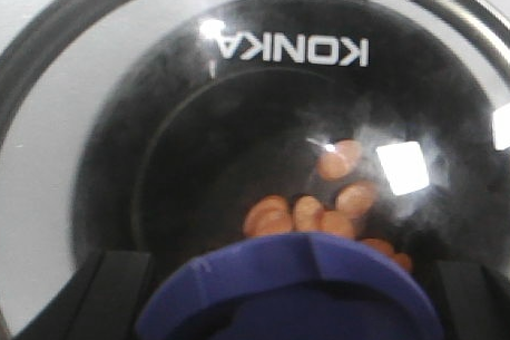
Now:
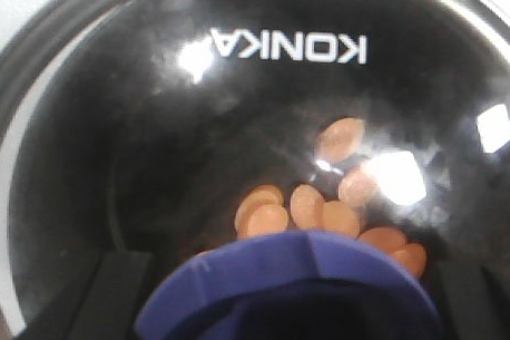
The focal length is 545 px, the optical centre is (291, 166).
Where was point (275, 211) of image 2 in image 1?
[280, 217]
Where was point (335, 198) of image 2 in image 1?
[335, 208]
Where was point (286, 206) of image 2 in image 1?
[290, 213]
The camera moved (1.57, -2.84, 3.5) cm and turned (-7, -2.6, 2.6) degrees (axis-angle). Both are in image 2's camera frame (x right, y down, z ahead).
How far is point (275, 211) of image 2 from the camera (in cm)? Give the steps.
In image 1: (280, 217)
Lens distortion: small
With the camera's turn undone = (280, 217) rotated by (7, 2.6, -2.6) degrees = (306, 150)
Parallax in y = 150 - 211 = -61 px
Pixels from centre = 150 - 166 = -16 px
Depth = (focal length * move down - pixels from centre * move ahead) / parallax = (545 * (-2.84) - (-16) * 3.5) / (-61) = (-1547.8 - (-56)) / (-61) = -1491.8 / (-61) = 24.5 cm
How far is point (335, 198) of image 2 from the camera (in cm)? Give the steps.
In image 1: (335, 208)
Lens distortion: small
With the camera's turn undone = (335, 208) rotated by (7, 2.6, -2.6) degrees = (360, 139)
Parallax in y = 139 - 198 = -59 px
Pixels from centre = 139 - 166 = -27 px
Depth = (focal length * move down - pixels from centre * move ahead) / parallax = (545 * (-2.84) - (-27) * 3.5) / (-59) = (-1547.8 - (-94.5)) / (-59) = -1453.3 / (-59) = 24.6 cm
